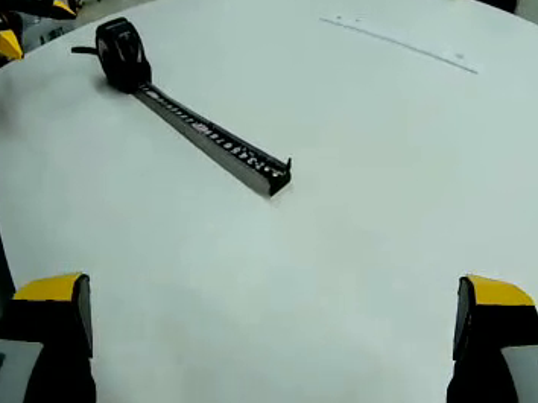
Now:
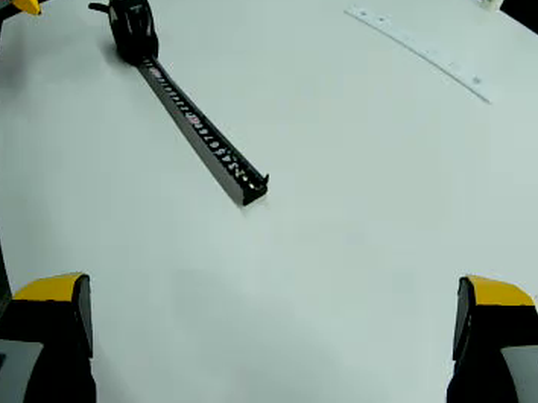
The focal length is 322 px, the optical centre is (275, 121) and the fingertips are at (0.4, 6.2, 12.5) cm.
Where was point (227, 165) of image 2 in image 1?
[245, 160]
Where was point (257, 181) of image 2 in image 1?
[280, 169]
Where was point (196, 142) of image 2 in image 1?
[208, 147]
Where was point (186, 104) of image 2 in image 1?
[190, 116]
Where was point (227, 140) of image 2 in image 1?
[240, 139]
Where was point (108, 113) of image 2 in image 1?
[108, 137]
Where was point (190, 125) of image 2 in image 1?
[199, 133]
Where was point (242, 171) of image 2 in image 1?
[262, 163]
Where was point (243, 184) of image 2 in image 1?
[267, 175]
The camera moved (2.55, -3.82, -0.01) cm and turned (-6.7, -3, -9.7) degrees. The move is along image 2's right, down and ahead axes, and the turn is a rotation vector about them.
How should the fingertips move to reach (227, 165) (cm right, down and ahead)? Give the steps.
Same point in image 1: (245, 160)
Lens distortion: small
With the camera's turn undone = (245, 160) rotated by (6.7, 3, 9.7) degrees = (259, 118)
Disparity in y = 118 − 165 = -47 px
Pixels from centre = 118 − 121 = -3 px
Depth = (focal length × move down − pixels from centre × move ahead) ÷ disparity = (322 × (-3.82) − (-3) × (-0.01)) ÷ (-47) = (-1230.04 − 0.03) ÷ (-47) = -1230.07 ÷ (-47) = 26.2 cm
Right of the camera = (x − centre x) × depth ÷ focal length = (227 − 275) × 26.2 ÷ 322 = -3.9 cm
Down from the camera = (y − centre y) × depth ÷ focal length = (165 − 121) × 26.2 ÷ 322 = 3.6 cm
Offset = (right, down, depth) − fingertips = (-3.9, 3.6, 26.2) − (0.4, 6.2, 12.5) = (-4.3, -2.6, 13.7) cm
Between the fingers? no
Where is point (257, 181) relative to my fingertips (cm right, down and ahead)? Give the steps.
Same point in image 1: (280, 169)
Lens distortion: small
With the camera's turn undone = (280, 169) rotated by (6.7, 3, 9.7) degrees = (292, 133)
Disparity in y = 133 − 181 = -48 px
Pixels from centre = 133 − 121 = 12 px
Depth = (focal length × move down − pixels from centre × move ahead) ÷ disparity = (322 × (-3.82) − 12 × (-0.01)) ÷ (-48) = (-1230.04 − (-0.12)) ÷ (-48) = -1229.92 ÷ (-48) = 25.6 cm
Right of the camera = (x − centre x) × depth ÷ focal length = (257 − 275) × 25.6 ÷ 322 = -1.4 cm
Down from the camera = (y − centre y) × depth ÷ focal length = (181 − 121) × 25.6 ÷ 322 = 4.8 cm
Offset = (right, down, depth) − fingertips = (-1.4, 4.8, 25.6) − (0.4, 6.2, 12.5) = (-1.8, -1.4, 13.1) cm
Between the fingers? no
